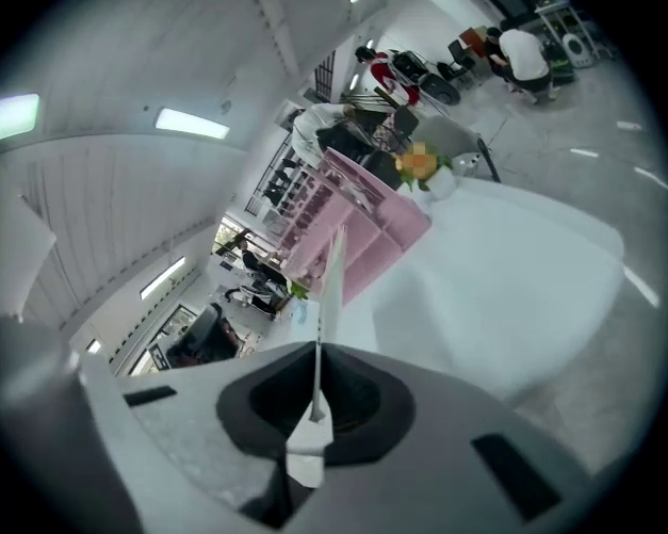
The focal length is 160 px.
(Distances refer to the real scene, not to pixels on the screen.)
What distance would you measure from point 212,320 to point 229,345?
6.5 centimetres

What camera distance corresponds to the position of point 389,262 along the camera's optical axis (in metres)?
0.397

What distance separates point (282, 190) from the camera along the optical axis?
2817 mm

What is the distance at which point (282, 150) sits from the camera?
22.182ft

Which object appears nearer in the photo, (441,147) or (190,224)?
(441,147)

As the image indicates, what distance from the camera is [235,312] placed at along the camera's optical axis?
3.850m

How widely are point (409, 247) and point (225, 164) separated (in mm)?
3714

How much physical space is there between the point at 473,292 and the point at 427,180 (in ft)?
0.814

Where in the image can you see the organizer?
[363, 224]

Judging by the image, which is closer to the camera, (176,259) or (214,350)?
(214,350)

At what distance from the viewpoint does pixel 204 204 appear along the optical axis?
265.3 centimetres

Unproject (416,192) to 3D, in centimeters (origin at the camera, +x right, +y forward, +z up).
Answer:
(25.5, 44.4, 22.9)

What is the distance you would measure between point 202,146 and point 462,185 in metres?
2.782

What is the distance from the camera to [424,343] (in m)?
0.225

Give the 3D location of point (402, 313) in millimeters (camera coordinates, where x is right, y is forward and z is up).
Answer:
(132, 293, -90)

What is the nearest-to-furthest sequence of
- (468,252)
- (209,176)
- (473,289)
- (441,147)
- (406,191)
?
(473,289) → (468,252) → (406,191) → (441,147) → (209,176)

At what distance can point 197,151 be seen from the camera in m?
1.580

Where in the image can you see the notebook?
[329, 280]

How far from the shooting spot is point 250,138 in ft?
8.439
